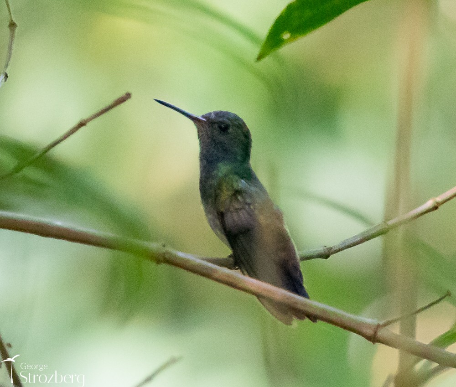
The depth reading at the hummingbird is 27.3 cm.
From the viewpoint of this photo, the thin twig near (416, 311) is 23.4 cm away.
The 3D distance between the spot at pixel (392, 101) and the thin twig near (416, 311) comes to 8.6 cm.
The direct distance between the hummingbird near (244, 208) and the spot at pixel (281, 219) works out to 1.5 cm.
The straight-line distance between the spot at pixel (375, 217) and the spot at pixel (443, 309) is 4.0 cm.
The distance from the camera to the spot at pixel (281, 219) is 26.8 cm.
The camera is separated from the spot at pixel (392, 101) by 28.1 cm.
